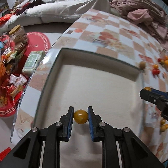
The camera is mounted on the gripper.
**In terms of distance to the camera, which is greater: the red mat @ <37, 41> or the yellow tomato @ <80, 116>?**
red mat

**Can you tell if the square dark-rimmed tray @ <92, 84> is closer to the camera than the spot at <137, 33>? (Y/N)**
Y

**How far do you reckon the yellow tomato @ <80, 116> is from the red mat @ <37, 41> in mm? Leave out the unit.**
633

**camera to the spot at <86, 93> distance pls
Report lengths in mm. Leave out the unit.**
165

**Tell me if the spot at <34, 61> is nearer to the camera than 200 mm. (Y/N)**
N

